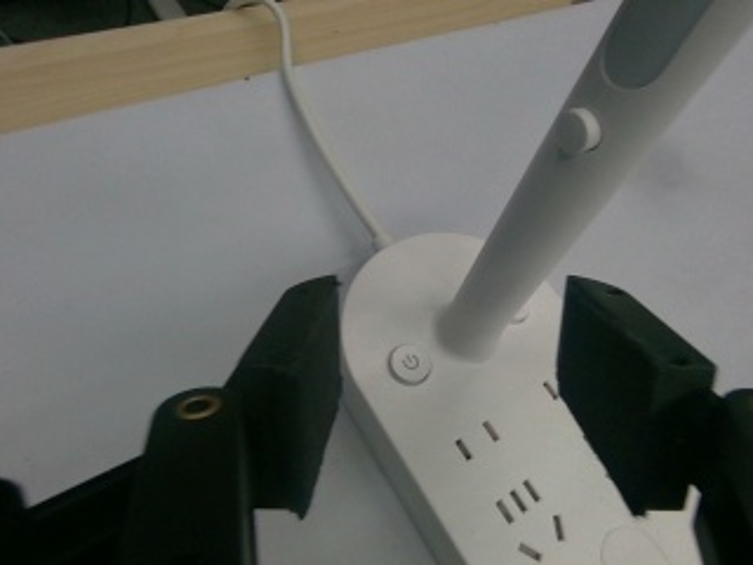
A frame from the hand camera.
**Question:** Point to a stem, then give the depth in cm.
**Answer:** <565, 177>, 12.0 cm

**Question:** Could you tell me whether the power button at <410, 361> would fit into a gap 3 cm wide? Yes or no?
**Answer:** Yes.

